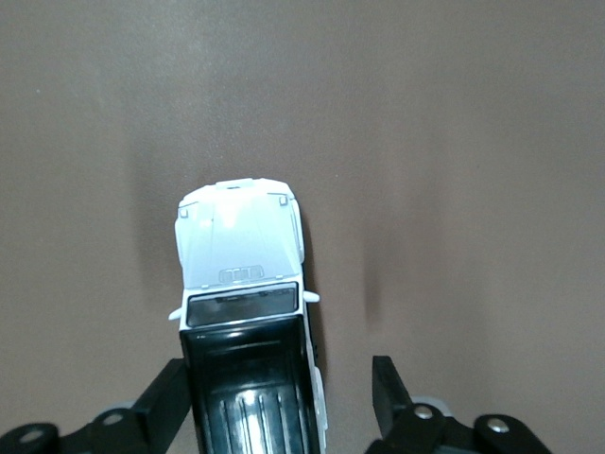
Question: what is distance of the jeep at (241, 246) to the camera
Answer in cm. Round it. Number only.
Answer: 14

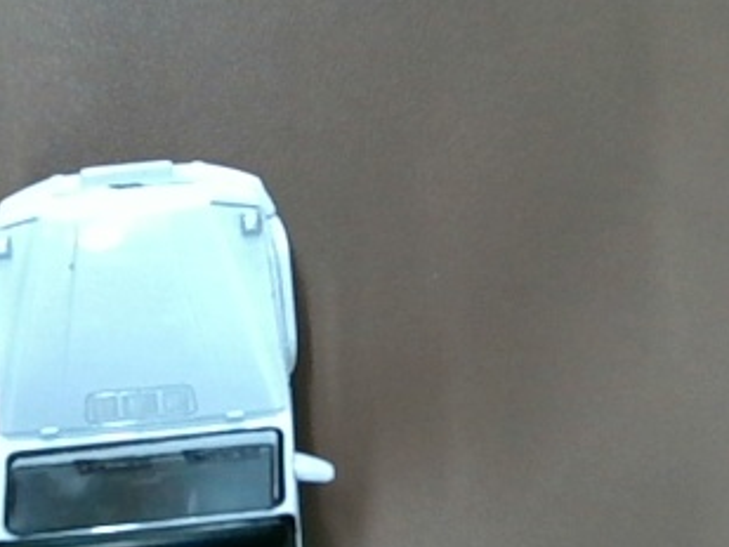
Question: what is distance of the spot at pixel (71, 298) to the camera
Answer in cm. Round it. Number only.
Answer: 14

